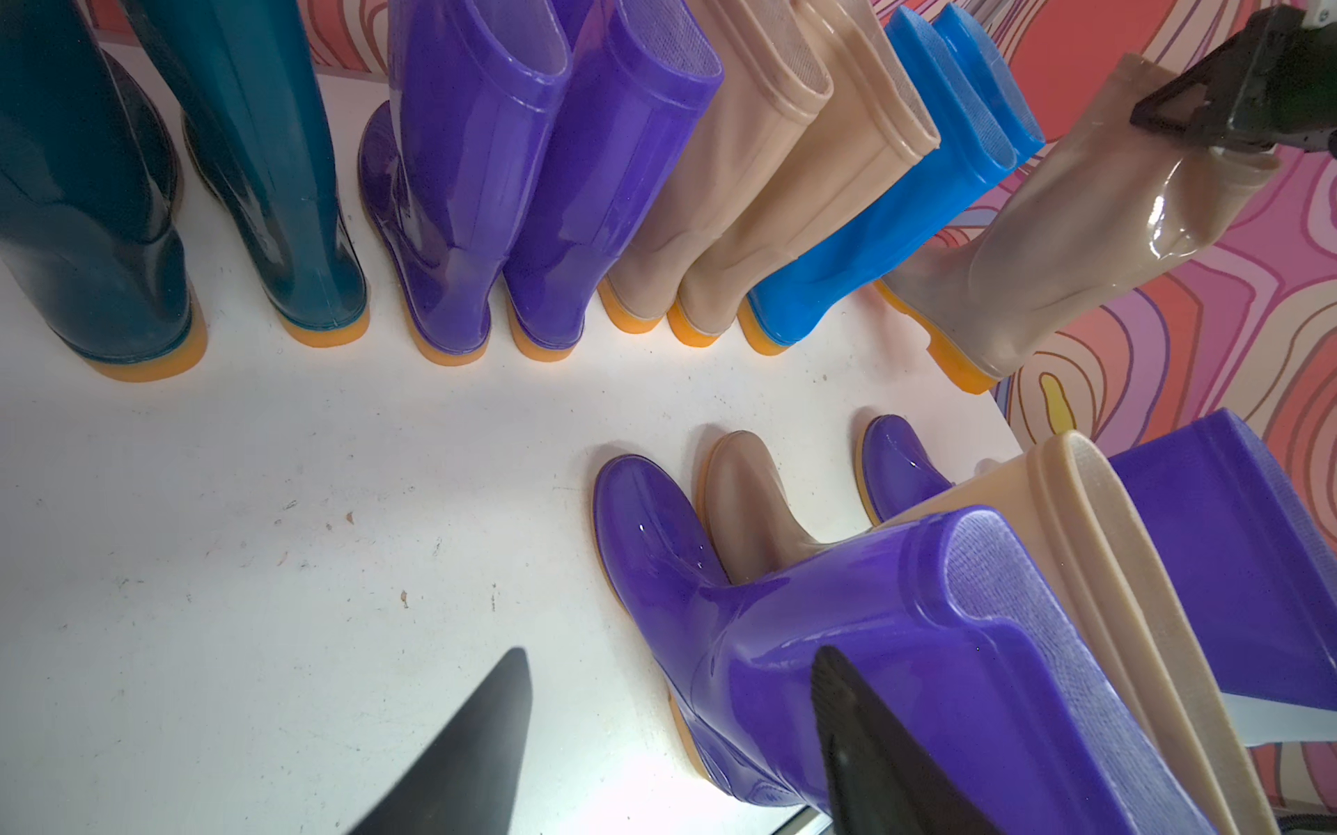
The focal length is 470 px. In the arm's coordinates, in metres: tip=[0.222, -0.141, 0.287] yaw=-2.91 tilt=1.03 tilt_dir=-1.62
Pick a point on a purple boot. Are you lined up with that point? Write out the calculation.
Purple boot: at (480, 56)
Going straight down, the gripper lands at: (499, 680)
Gap right in the image ≈ -0.068 m
Gap up in the image ≈ 0.181 m
Image right, in the arm's axes = (cos(yaw), sin(yaw)) = (cos(-2.91), sin(-2.91)) = (-0.973, -0.230)
Image up, in the arm's axes = (-sin(yaw), cos(yaw)) = (0.230, -0.973)
Move = gap right × image right + gap up × image up = -0.068 × (-0.973, -0.230) + 0.181 × (0.230, -0.973) = (0.108, -0.160) m
Target = tip + move = (0.222, -0.141) + (0.108, -0.160) = (0.330, -0.301) m
Distance to move = √(0.108² + (-0.160)²) = 0.193 m
Lined up (within 0.02 m)? 0.193 ≥ 0.02, so no
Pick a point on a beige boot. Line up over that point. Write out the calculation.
Beige boot: at (773, 94)
Going straight down, the gripper lands at: (499, 680)
Gap right in the image ≈ 0.068 m
Gap up in the image ≈ 0.263 m
Image right, in the arm's axes = (cos(yaw), sin(yaw)) = (cos(-2.91), sin(-2.91)) = (-0.973, -0.230)
Image up, in the arm's axes = (-sin(yaw), cos(yaw)) = (0.230, -0.973)
Move = gap right × image right + gap up × image up = 0.068 × (-0.973, -0.230) + 0.263 × (0.230, -0.973) = (-0.006, -0.272) m
Target = tip + move = (0.222, -0.141) + (-0.006, -0.272) = (0.216, -0.413) m
Distance to move = √((-0.006)² + (-0.272)²) = 0.272 m
Already lined up (within 0.02 m)? 0.272 ≥ 0.02, so no
